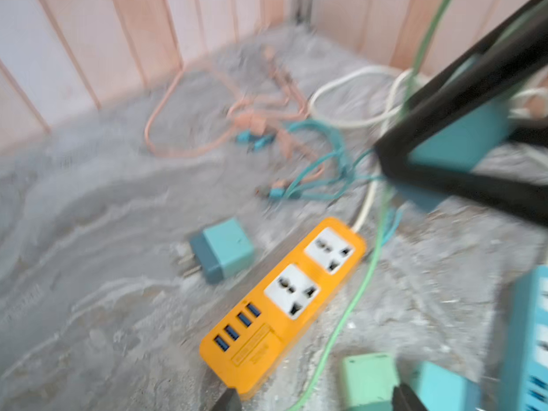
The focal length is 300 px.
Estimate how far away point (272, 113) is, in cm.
39.3
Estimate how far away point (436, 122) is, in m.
0.10
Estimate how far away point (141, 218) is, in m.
0.29
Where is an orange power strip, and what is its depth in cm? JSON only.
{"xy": [255, 334], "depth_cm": 21.7}
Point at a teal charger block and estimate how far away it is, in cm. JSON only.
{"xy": [449, 393], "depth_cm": 21.6}
